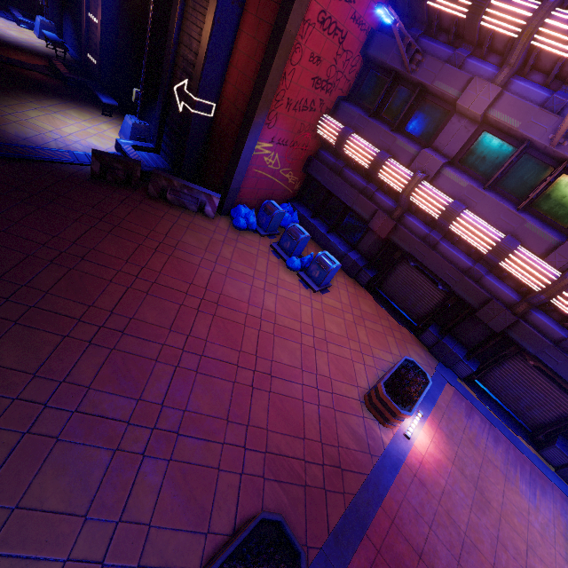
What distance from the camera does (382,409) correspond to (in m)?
7.25

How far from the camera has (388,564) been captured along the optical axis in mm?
5242

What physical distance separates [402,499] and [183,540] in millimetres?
4663

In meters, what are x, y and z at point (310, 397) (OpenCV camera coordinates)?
(0.66, 2.84, 7.13)

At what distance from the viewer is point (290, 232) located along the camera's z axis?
36.6ft

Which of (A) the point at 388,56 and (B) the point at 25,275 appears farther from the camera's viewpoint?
(A) the point at 388,56

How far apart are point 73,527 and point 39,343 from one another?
316 cm

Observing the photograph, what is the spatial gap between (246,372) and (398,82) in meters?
11.4

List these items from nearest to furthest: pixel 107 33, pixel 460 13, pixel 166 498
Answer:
pixel 166 498, pixel 460 13, pixel 107 33

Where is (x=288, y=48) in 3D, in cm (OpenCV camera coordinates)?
(15, -703, 847)

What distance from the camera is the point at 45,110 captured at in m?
11.6

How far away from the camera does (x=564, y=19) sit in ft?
22.6

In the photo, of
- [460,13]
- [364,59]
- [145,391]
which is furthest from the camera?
[364,59]

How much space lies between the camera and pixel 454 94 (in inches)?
354

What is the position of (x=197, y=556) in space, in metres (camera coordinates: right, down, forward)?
(-1.29, 4.06, 4.23)

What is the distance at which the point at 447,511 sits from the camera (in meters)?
6.52

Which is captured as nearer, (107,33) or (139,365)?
(139,365)

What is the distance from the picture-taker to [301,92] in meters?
10.1

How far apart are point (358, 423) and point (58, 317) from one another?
7280 millimetres

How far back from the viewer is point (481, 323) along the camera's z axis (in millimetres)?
10117

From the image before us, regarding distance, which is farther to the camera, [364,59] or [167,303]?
[364,59]

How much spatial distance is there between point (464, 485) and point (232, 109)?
13.5m

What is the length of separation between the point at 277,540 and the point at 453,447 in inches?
247
